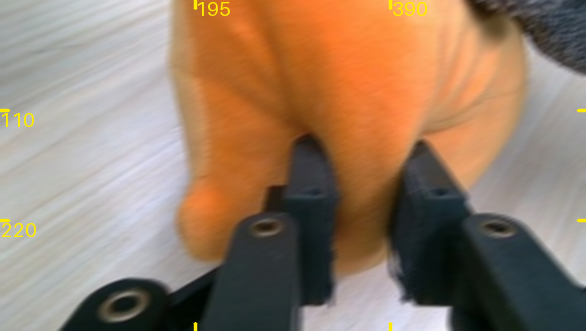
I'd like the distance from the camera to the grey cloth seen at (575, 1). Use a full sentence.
The distance from the camera to the grey cloth seen at (575, 1) is 128 millimeters.
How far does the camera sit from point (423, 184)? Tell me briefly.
Measured from the camera, point (423, 184) is 78 millimeters away.
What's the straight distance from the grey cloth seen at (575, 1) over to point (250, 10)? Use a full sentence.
distance from the grey cloth seen at (575, 1) to point (250, 10) is roughly 118 millimeters
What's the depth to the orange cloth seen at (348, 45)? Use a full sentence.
The orange cloth seen at (348, 45) is at a depth of 83 millimeters.
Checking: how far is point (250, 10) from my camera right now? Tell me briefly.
Point (250, 10) sits 84 millimeters from the camera.
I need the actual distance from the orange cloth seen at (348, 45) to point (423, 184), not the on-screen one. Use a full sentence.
The distance of the orange cloth seen at (348, 45) from point (423, 184) is about 33 millimeters.
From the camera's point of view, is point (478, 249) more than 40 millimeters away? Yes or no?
Yes.
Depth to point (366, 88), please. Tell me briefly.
The picture puts point (366, 88) at a depth of 81 millimeters.
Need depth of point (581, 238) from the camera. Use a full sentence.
Relative to the camera, point (581, 238) sits at a depth of 181 millimeters.
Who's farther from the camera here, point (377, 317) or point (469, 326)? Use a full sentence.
Depth comparison of point (377, 317) and point (469, 326): the farther is point (377, 317).
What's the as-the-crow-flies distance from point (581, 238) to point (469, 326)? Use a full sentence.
The direct distance between point (581, 238) and point (469, 326) works out to 155 millimeters.
